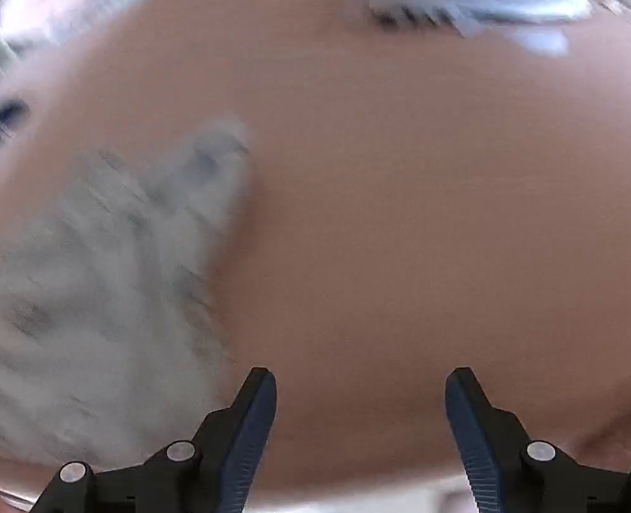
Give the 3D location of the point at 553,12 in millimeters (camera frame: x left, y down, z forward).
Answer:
(-228, -253, 281)

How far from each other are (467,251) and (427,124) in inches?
4.42

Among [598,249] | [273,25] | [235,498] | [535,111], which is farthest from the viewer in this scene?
[273,25]

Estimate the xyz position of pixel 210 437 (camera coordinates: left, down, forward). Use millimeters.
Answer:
(25, 41, 81)

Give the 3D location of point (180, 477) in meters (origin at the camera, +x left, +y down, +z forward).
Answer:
(0.029, 0.044, 0.066)

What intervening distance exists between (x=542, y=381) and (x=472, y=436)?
10.0cm

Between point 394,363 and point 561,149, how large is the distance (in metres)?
0.19

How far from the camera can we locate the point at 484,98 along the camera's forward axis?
269mm

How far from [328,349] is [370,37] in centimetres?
32.0

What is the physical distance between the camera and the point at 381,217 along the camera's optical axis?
22.7cm

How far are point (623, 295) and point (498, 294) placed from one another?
2.97 inches

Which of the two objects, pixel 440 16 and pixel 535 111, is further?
pixel 440 16

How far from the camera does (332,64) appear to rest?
0.34 metres

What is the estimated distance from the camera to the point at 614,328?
155 millimetres

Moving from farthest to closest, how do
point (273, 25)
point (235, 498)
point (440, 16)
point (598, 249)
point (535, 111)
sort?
point (273, 25), point (440, 16), point (535, 111), point (598, 249), point (235, 498)

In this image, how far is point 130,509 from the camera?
0.06 m

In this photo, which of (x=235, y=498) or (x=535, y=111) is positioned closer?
(x=235, y=498)

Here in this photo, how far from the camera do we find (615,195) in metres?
0.20

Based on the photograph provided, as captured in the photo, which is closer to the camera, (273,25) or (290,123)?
(290,123)

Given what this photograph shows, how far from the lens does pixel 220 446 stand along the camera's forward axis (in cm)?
7.7

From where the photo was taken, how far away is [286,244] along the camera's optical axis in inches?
9.16

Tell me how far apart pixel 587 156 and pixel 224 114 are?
0.30 metres

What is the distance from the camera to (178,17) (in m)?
0.54
